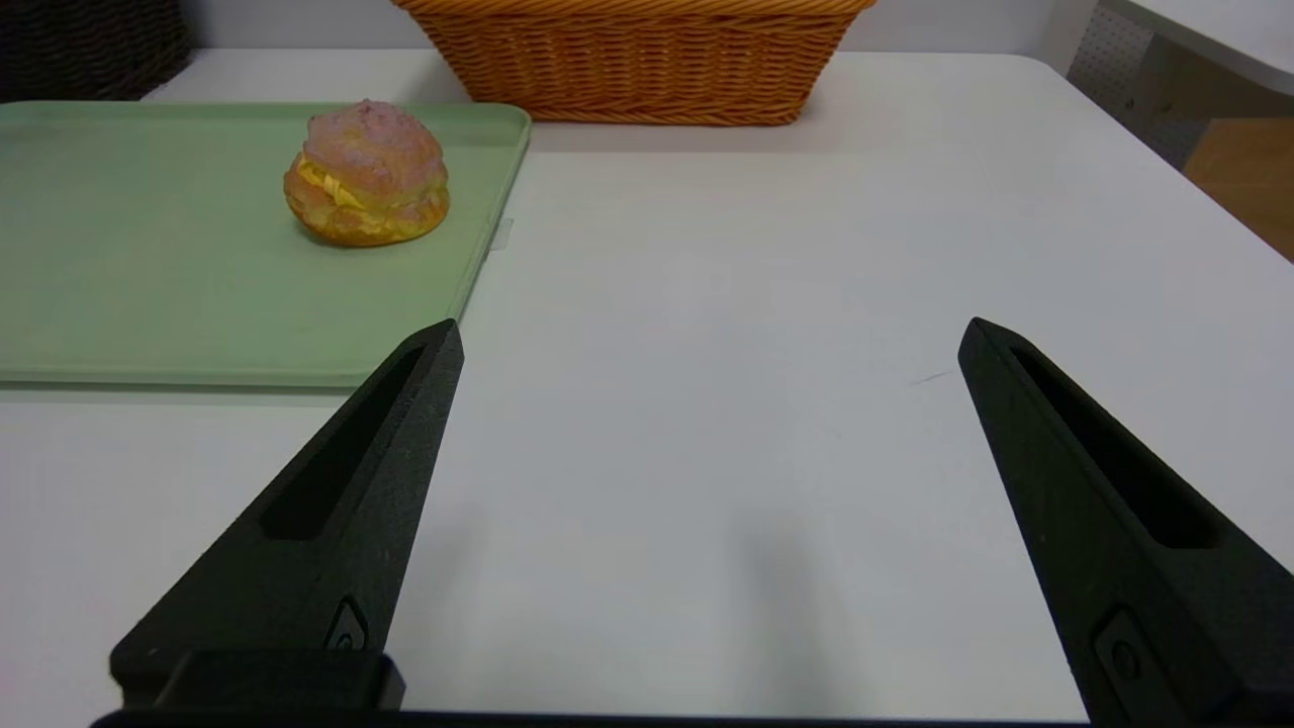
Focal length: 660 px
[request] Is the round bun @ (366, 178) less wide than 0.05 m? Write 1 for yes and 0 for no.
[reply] 0
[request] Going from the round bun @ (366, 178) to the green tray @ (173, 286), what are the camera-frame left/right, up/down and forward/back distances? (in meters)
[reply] Left 0.093 m; down 0.052 m; back 0.001 m
